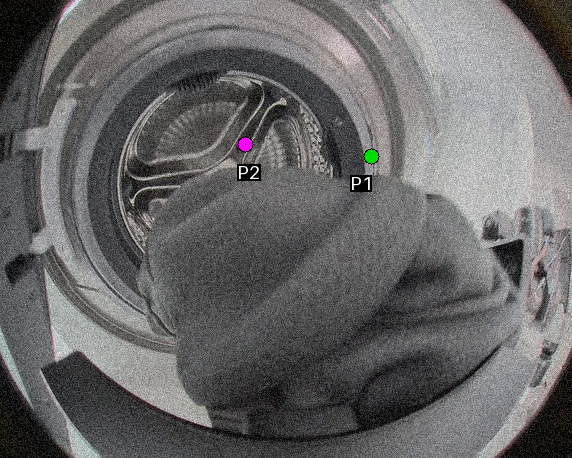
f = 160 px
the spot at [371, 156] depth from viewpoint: 15.5 centimetres
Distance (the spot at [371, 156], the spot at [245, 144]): 29.4 centimetres
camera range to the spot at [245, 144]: 33.8 centimetres
